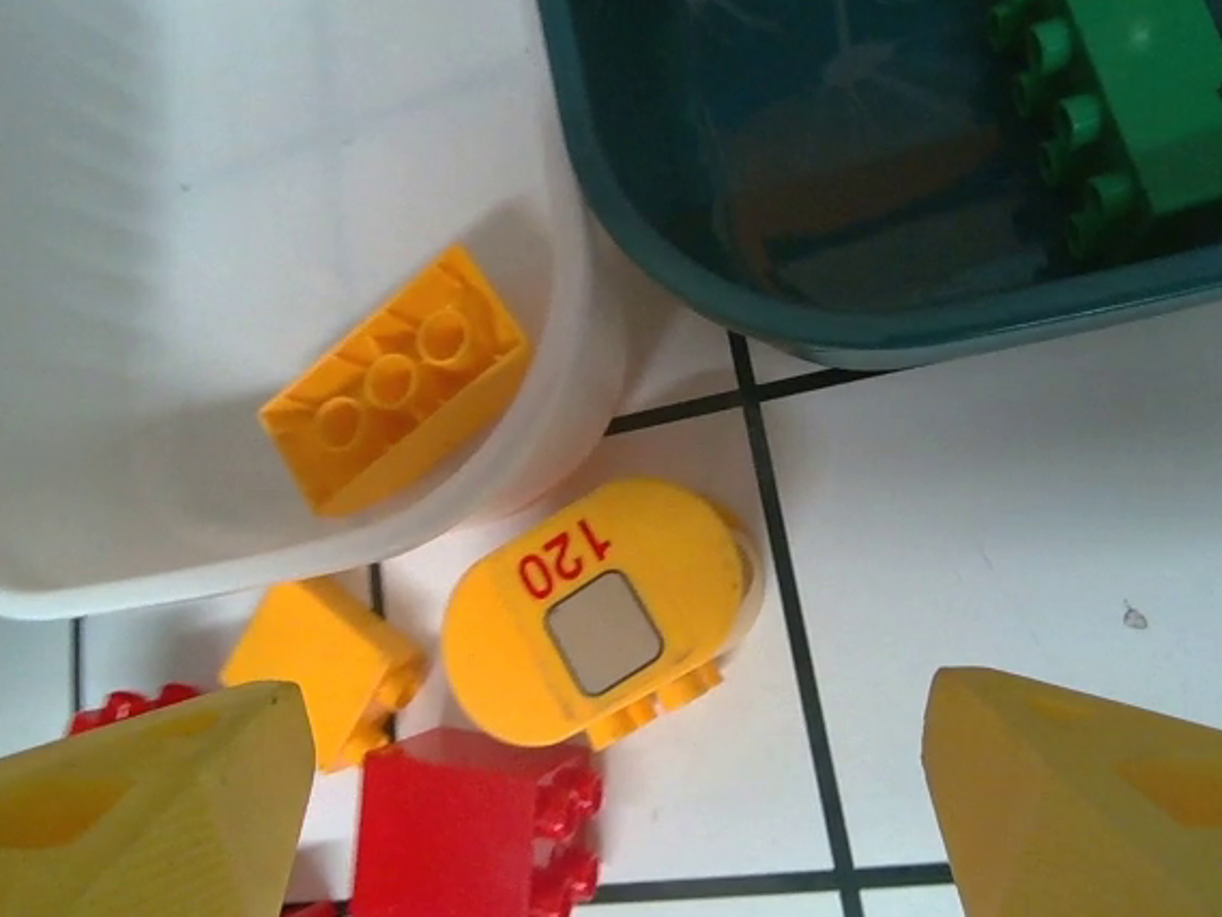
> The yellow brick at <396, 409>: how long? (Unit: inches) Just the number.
2.5
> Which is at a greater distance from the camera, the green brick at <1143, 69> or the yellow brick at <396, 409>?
yellow brick
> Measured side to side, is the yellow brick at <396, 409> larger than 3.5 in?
no
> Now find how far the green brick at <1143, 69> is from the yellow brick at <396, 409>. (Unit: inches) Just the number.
6.2
